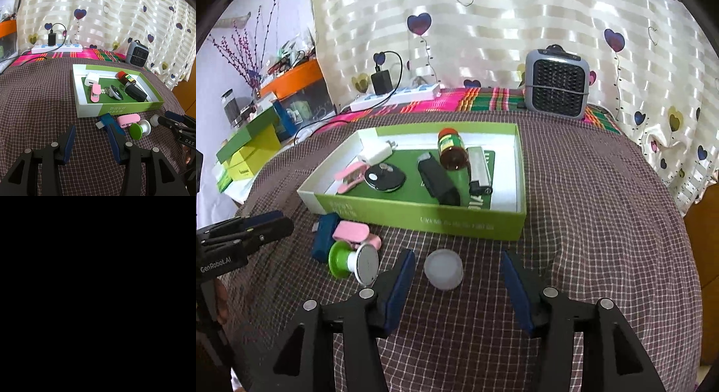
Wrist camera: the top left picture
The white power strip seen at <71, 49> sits 38.6 cm from the camera.
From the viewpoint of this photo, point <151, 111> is 23.1 cm away.
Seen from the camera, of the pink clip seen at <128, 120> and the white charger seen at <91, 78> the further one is the white charger.
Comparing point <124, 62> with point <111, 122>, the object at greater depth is point <124, 62>.
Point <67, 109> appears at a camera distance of 17.0 cm.
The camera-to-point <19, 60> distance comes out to 27.0 cm.
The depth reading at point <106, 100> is 21.2 cm.
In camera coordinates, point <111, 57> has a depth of 46.7 cm.
